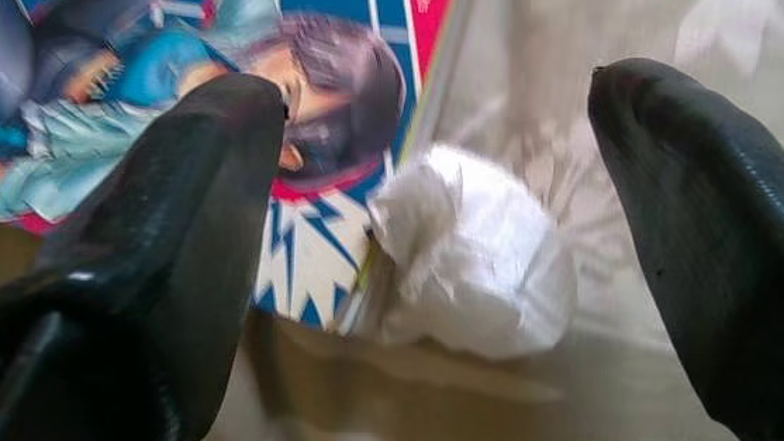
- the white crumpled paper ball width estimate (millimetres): 46
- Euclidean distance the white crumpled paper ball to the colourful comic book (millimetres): 116
